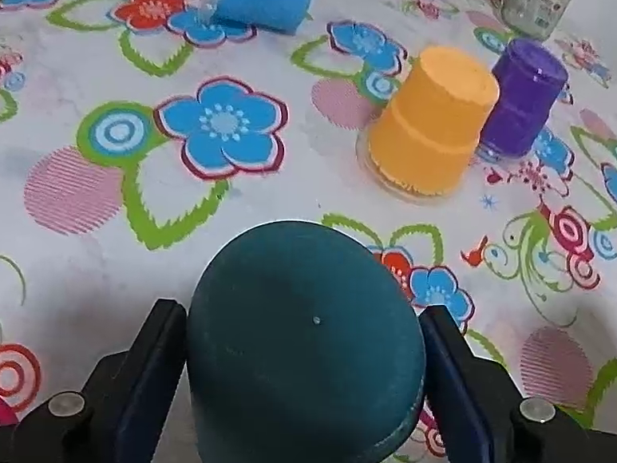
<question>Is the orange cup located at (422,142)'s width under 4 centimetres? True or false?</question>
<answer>False.</answer>
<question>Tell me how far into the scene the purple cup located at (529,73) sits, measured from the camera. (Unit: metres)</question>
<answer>0.315 metres.</answer>
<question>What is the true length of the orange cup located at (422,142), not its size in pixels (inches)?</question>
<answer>3.6 inches.</answer>
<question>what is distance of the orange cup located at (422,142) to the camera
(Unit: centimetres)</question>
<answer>27.6 centimetres.</answer>
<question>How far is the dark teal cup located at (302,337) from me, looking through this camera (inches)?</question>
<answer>3.9 inches.</answer>
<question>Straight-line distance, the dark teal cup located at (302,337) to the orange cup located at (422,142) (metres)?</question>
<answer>0.198 metres.</answer>
